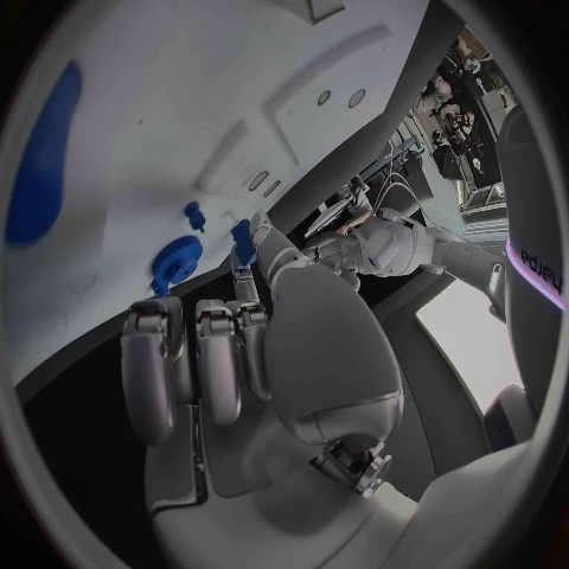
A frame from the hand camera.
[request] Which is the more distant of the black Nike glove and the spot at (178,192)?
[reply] no black Nike glove in view
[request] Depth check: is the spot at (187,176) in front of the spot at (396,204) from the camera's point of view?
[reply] yes
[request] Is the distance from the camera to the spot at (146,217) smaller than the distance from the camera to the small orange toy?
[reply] not in the image
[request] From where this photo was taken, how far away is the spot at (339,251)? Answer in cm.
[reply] 23.0 centimetres
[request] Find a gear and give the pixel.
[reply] (178,257)
